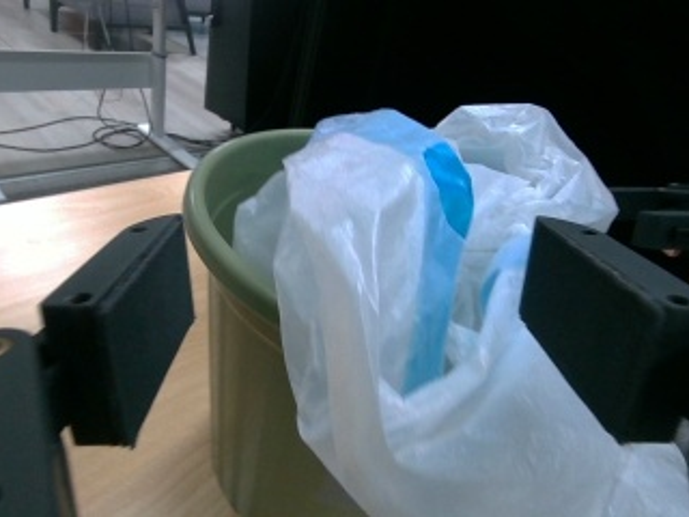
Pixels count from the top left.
Between the spot at 190,70 and the green bin seen at 242,281, what's the distance?
(a) 3.40 meters (b) 5.42 meters (c) 8.65 meters (d) 2.13 meters
(a) 3.40 meters
Based on this photo, what's the distance between the spot at 263,283 and the spot at 78,104?
(a) 2.55 meters (b) 1.21 meters (c) 5.40 meters
(a) 2.55 meters
Give me the depth of the green bin seen at 242,281.
(a) 0.17 meters (b) 0.37 meters
(a) 0.17 meters
From this vantage point, how far off is the spot at 22,121?
(a) 1.16 meters (b) 0.68 meters (c) 1.98 meters
(c) 1.98 meters
Find the distance between the spot at 190,70 and the camera.
(a) 2.23 meters (b) 3.14 meters
(b) 3.14 meters
